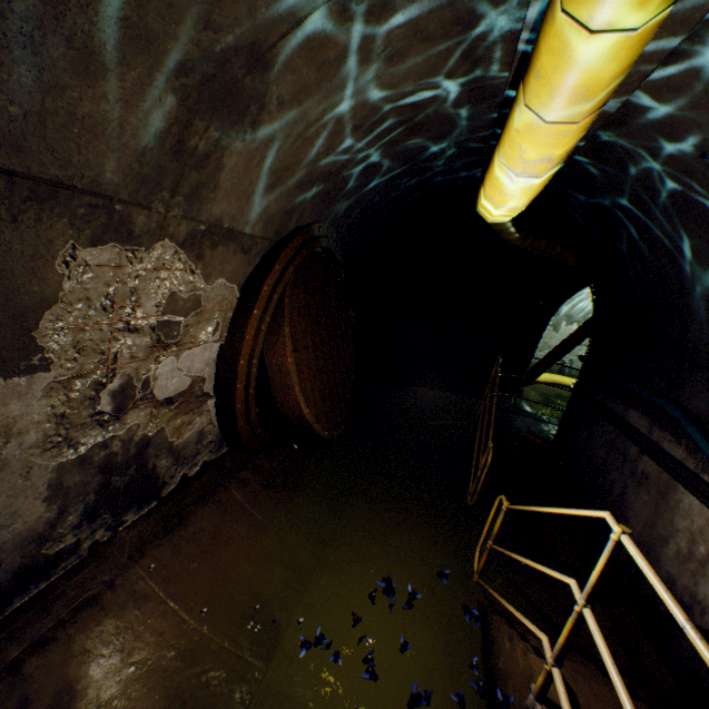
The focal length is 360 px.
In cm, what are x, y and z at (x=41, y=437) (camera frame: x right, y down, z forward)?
(-178, 47, 202)

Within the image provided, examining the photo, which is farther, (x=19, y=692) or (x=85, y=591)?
(x=85, y=591)

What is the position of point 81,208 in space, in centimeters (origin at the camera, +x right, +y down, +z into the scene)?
(-135, -72, 177)

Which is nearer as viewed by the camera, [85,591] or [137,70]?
[137,70]

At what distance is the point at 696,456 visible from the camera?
11.0 feet

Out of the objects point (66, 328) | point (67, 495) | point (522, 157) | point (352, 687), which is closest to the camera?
point (66, 328)

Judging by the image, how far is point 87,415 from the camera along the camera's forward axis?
2266 mm

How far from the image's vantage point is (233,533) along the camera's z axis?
3.70 m

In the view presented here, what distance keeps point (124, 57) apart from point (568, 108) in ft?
6.50

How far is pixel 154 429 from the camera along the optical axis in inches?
115

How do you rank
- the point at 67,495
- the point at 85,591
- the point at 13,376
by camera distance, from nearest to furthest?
the point at 13,376
the point at 67,495
the point at 85,591

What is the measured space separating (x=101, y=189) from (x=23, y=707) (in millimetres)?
2916

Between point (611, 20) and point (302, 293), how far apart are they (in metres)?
3.39

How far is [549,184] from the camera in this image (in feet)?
15.6

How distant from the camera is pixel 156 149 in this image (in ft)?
6.31

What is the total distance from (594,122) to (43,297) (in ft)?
13.0

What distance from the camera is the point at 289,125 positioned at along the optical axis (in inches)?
100

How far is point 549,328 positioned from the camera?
45.4 ft

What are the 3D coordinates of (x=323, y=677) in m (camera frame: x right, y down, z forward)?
(-0.26, 2.62, 2.89)

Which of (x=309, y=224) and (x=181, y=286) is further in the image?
(x=309, y=224)

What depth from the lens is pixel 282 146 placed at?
2.69m

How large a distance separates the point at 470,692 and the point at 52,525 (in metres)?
3.52

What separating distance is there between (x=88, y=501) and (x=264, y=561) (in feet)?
5.93
